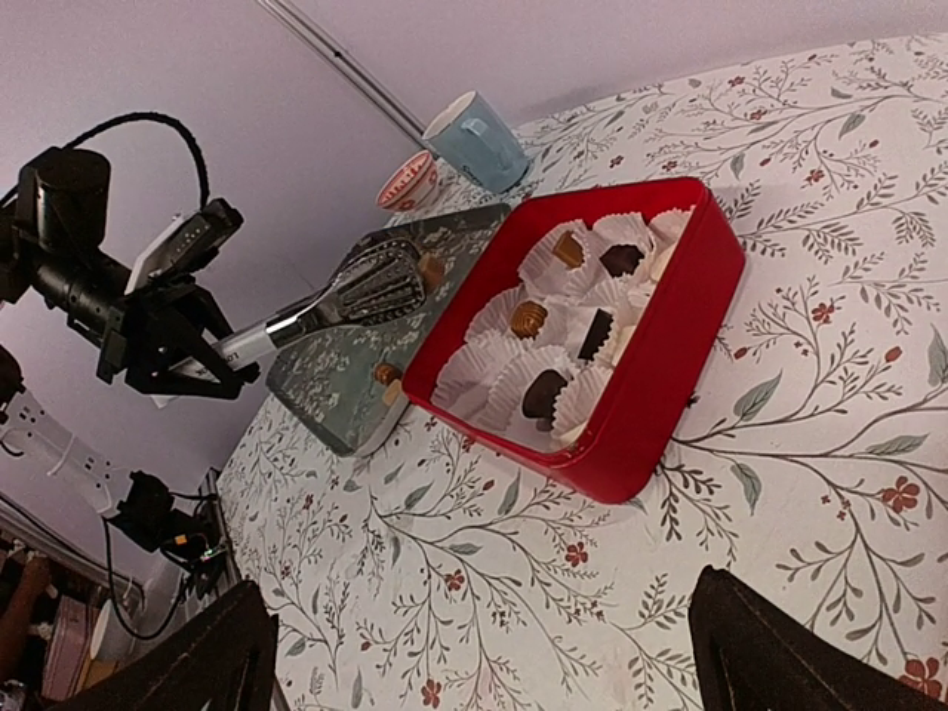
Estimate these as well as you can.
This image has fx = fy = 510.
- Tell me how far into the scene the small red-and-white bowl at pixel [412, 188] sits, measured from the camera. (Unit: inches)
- I'd say 27.6 inches.
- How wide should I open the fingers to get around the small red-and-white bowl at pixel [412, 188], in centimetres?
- 8.9 centimetres
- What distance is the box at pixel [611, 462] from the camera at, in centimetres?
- Roughly 22.6 centimetres.
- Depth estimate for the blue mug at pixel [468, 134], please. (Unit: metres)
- That's 0.501 metres.
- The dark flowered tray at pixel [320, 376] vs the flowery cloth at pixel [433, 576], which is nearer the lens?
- The flowery cloth is in front.
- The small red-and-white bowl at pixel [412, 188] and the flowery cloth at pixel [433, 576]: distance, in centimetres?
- approx 55.4 centimetres
